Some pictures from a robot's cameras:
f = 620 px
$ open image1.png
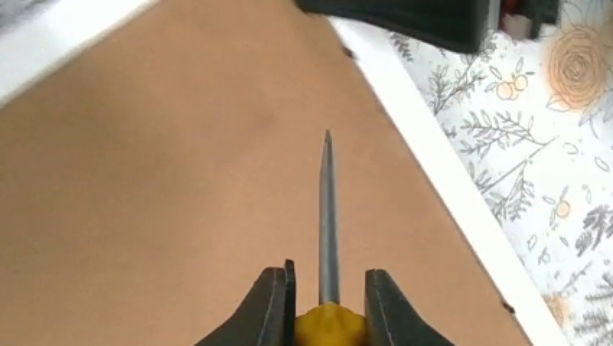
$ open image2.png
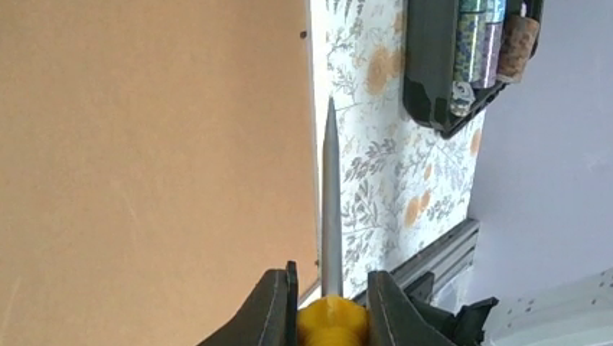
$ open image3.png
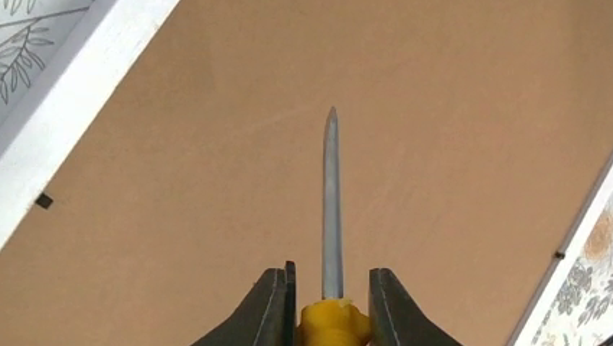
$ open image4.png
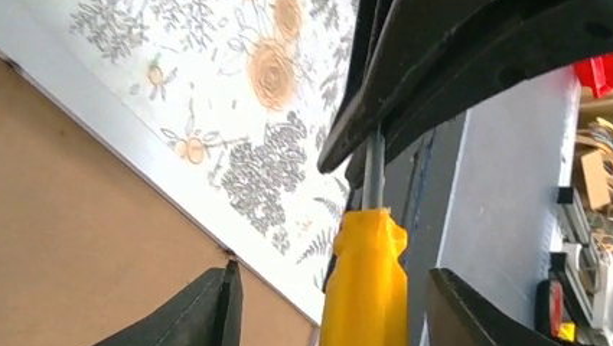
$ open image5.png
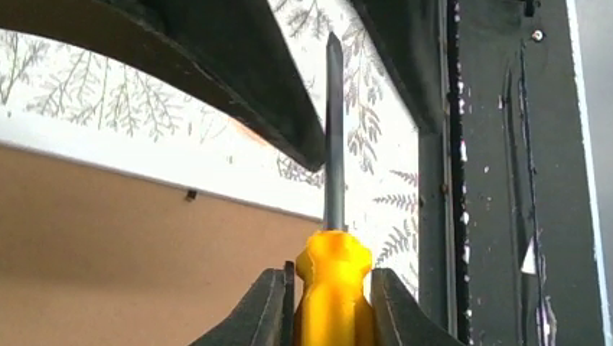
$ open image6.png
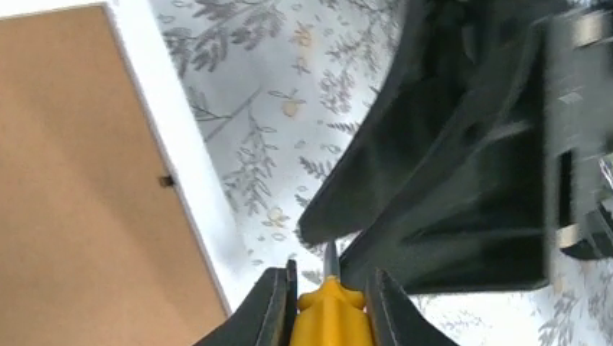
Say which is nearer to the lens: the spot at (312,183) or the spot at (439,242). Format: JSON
{"answer": "spot at (439,242)"}

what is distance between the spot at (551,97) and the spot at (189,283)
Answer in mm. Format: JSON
{"answer_mm": 150}

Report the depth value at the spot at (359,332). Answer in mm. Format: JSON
{"answer_mm": 110}

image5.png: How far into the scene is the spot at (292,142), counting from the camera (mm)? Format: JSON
{"answer_mm": 173}

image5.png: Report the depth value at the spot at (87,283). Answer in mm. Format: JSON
{"answer_mm": 285}

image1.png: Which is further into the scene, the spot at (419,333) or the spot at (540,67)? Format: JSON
{"answer": "spot at (540,67)"}

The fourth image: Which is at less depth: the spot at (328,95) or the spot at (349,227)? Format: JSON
{"answer": "spot at (349,227)"}

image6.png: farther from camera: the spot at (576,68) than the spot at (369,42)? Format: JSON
{"answer": false}

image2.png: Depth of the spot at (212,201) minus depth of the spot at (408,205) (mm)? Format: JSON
{"answer_mm": -343}

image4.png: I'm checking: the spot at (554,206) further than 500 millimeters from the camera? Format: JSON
{"answer": true}

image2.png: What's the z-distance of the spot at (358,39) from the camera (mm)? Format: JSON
{"answer_mm": 526}

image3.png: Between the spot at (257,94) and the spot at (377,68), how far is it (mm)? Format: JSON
{"answer_mm": 66}

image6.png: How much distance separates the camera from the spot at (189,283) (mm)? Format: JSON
{"answer_mm": 245}

